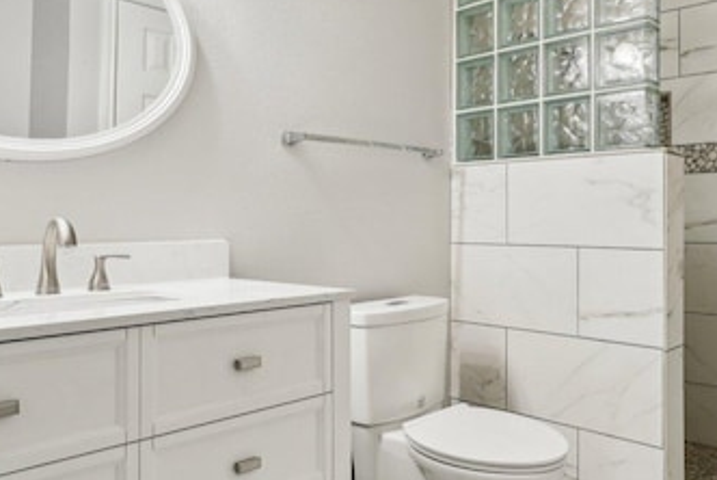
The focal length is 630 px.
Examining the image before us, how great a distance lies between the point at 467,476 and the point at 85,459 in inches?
34.8

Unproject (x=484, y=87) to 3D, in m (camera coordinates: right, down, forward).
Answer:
(0.51, -0.60, 2.41)

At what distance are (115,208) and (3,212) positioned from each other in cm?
22

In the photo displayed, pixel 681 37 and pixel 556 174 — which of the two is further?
pixel 681 37

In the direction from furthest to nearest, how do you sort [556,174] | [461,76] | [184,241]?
[461,76]
[556,174]
[184,241]

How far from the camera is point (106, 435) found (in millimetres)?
1127

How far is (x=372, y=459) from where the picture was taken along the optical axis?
1927mm

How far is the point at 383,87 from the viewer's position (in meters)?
2.23

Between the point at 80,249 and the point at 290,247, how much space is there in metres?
0.58

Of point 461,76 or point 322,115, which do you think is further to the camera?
point 461,76

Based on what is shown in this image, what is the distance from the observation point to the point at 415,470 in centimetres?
181

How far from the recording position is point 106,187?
167 cm

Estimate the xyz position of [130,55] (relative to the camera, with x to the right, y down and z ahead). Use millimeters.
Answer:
(-549, -466, 1701)

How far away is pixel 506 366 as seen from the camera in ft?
7.35

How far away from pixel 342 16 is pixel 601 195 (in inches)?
41.1

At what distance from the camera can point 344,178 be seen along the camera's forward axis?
2129mm

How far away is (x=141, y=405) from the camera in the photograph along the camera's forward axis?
1.16 m

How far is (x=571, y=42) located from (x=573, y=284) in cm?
85

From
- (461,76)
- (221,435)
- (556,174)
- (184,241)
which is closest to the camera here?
(221,435)

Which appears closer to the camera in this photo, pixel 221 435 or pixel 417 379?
pixel 221 435

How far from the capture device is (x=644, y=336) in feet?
6.04

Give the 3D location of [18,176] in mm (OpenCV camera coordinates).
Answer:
(-730, -145, 1563)

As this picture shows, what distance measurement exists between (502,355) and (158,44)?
1.48 m
